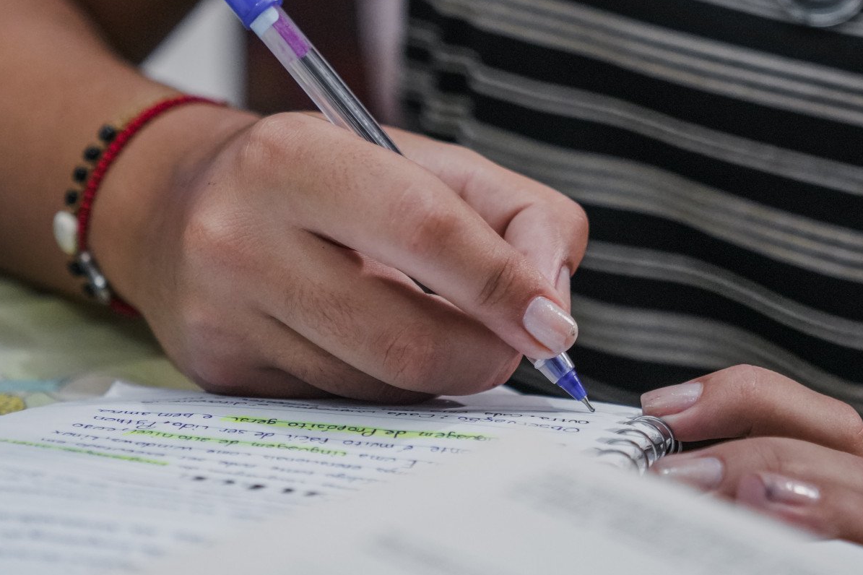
Q: Please report the distance between the lens and the red string bracelet at (87,195). No need to be exact.
A: The camera is 44 centimetres from the red string bracelet at (87,195).
Q: which of the ballpoint pen and point (68,318) does the camera see from farther away
A: It would be point (68,318).
Q: distance camera point (603,370)
No need to be exact.
A: Depth: 50 centimetres.
